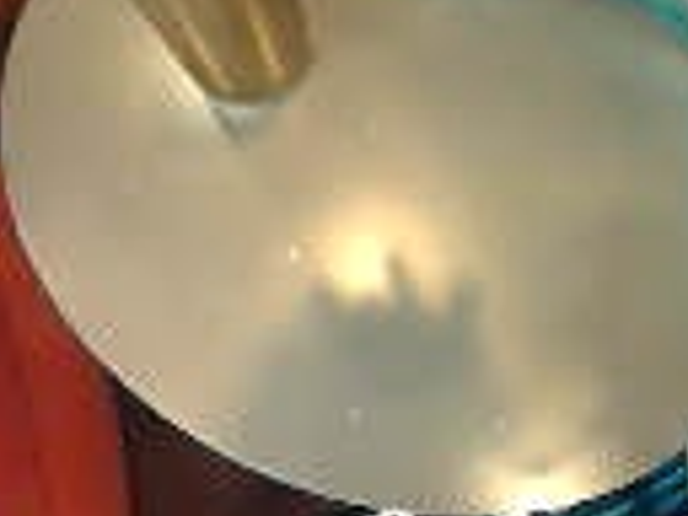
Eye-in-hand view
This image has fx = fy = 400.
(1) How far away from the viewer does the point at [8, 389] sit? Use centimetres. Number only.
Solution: 58.8
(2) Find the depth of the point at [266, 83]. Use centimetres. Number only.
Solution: 32.0
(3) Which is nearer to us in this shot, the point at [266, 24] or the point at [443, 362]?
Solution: point at [266, 24]
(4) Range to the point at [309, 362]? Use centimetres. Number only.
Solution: 30.3
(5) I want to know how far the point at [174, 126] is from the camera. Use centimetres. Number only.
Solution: 34.5
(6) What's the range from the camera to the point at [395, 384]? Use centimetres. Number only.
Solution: 30.0
